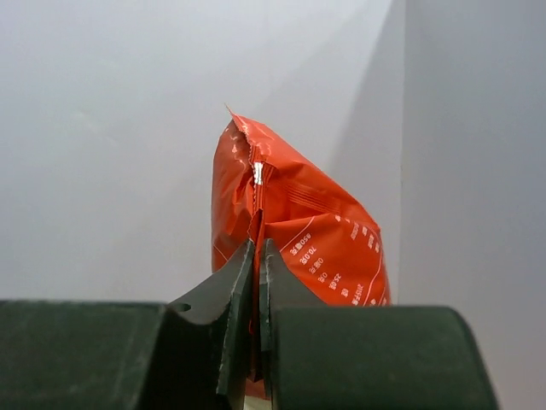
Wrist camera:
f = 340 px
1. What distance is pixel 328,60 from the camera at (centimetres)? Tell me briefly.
69.7 cm from the camera.
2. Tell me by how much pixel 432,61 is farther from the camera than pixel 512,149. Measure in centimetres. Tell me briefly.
Something like 12.8 cm.
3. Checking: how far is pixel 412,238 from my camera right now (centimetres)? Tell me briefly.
It's about 79.8 cm away.
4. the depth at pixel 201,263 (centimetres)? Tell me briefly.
Around 72.6 cm.
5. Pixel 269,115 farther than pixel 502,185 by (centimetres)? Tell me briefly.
My estimate is 14.5 cm.
